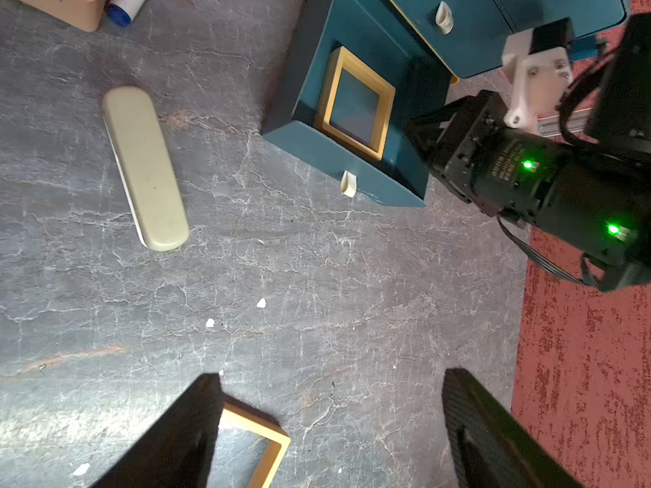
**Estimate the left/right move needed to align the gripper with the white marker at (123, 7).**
14.8 cm to the left

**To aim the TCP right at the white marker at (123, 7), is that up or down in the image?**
up

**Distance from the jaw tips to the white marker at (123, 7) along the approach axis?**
approx. 19.4 cm

